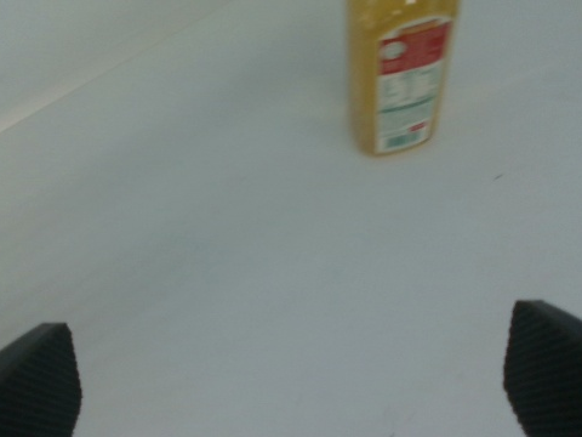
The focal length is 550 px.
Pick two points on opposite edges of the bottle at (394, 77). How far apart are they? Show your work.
Actual size ≈ 6.0 cm
Edges: (349, 77), (444, 77)
Size in the image = 444 - 349 = 95 px
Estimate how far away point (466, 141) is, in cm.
40.8
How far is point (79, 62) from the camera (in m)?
0.548
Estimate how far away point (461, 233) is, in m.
0.374
